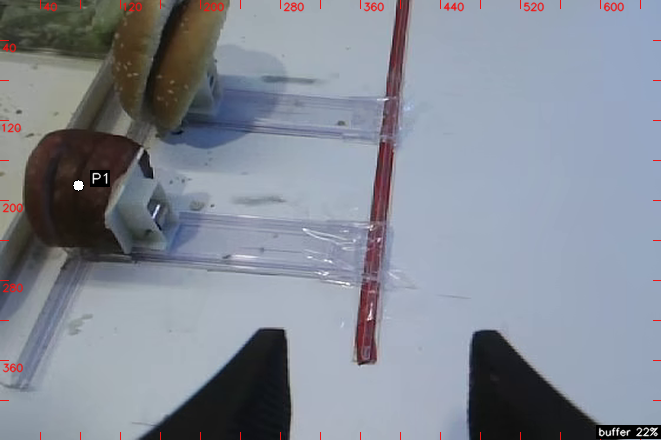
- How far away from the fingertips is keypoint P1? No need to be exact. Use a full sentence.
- Measured from the fingertips, keypoint P1 is 198 millimeters away.
